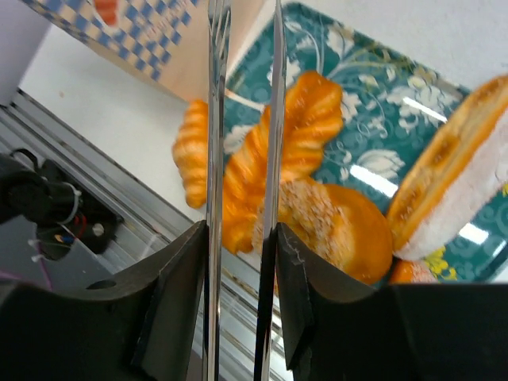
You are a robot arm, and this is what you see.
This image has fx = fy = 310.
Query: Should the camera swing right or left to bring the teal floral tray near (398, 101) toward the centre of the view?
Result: right
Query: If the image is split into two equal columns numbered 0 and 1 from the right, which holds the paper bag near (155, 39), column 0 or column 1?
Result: column 1
